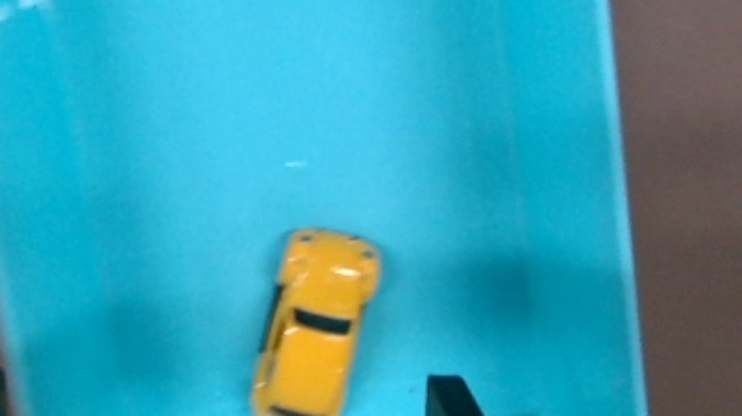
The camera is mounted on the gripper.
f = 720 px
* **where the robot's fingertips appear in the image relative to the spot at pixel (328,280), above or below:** below
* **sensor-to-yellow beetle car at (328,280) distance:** 14 in
